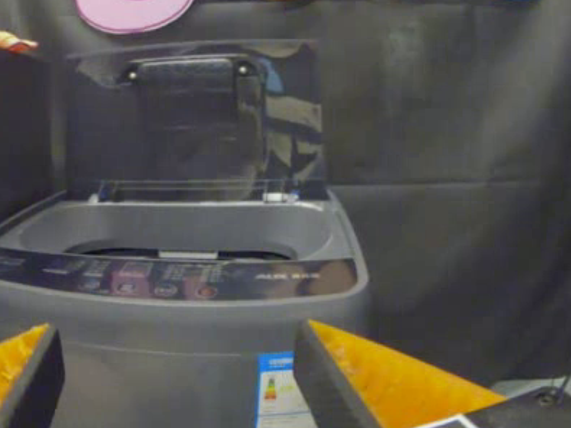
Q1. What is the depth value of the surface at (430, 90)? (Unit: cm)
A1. 82 centimeters

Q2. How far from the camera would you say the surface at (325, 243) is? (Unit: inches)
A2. 20 inches

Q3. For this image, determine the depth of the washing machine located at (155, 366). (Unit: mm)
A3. 370 millimeters

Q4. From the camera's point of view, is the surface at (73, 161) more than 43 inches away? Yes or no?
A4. No

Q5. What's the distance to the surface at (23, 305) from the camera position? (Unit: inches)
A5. 14 inches

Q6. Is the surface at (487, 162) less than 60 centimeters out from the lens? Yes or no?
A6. No

